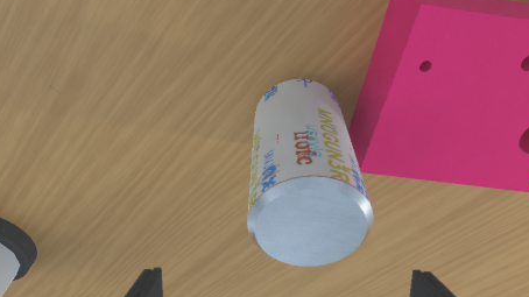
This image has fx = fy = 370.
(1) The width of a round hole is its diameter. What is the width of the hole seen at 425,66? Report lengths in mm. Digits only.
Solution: 7
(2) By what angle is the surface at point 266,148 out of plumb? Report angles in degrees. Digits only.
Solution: 0
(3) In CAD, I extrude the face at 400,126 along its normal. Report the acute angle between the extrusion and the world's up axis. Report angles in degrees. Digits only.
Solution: 0
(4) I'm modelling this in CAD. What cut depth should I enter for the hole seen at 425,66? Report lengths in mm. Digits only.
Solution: 8
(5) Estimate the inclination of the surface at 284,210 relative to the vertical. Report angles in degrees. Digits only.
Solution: 90
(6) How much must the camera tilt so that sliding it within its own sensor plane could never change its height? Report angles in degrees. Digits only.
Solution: 34
